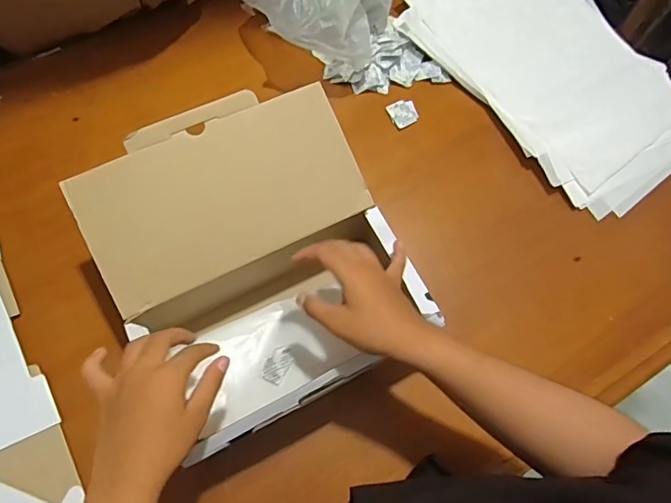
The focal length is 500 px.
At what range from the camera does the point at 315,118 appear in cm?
52.2

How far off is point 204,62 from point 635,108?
0.592m

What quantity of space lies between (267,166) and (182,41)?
1.004ft

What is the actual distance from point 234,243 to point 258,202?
4.9 cm

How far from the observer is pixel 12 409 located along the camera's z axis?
1.707 ft

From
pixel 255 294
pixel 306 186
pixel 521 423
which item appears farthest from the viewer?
pixel 255 294

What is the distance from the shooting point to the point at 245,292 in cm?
59.6

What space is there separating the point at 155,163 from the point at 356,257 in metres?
0.219

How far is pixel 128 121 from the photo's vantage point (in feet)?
2.151

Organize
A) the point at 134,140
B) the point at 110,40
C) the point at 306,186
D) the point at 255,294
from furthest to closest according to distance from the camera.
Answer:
1. the point at 110,40
2. the point at 255,294
3. the point at 306,186
4. the point at 134,140

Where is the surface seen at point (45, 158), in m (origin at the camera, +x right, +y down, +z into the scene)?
(-0.366, -0.118, 0.628)

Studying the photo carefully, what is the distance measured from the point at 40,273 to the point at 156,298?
189 millimetres

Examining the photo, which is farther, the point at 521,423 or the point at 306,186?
the point at 306,186

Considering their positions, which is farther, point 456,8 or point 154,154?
point 456,8

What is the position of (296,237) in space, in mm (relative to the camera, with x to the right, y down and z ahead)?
(-41, -14, 528)

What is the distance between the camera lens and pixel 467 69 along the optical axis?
0.705 m

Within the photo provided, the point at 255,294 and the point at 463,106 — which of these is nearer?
the point at 255,294

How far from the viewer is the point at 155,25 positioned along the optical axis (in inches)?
27.34

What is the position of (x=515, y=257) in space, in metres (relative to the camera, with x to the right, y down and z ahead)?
(0.228, 0.007, 0.642)

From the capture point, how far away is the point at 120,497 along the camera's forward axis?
338mm

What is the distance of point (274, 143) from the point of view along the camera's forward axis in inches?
20.39

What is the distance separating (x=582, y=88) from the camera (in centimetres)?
67.6

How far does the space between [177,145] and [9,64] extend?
0.376m
